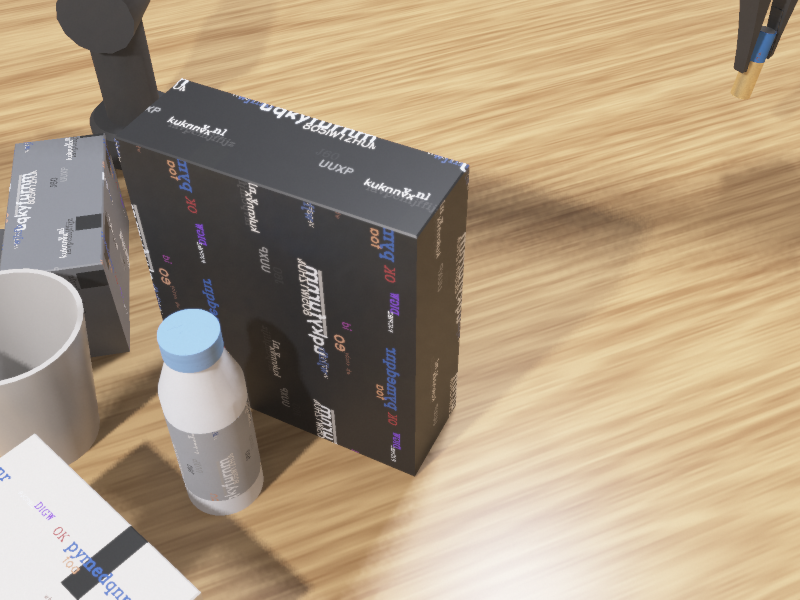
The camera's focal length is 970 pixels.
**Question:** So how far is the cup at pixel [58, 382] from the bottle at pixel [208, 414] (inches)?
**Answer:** 3.6 inches

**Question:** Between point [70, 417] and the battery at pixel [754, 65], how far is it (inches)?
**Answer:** 20.0 inches

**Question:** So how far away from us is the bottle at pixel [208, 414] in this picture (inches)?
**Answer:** 18.8 inches

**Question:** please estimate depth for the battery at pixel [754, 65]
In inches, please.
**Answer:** 26.7 inches

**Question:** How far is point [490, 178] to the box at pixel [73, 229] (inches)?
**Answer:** 12.4 inches

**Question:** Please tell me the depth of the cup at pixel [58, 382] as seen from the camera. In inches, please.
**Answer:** 20.1 inches

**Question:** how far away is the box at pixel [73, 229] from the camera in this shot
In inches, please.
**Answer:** 23.2 inches

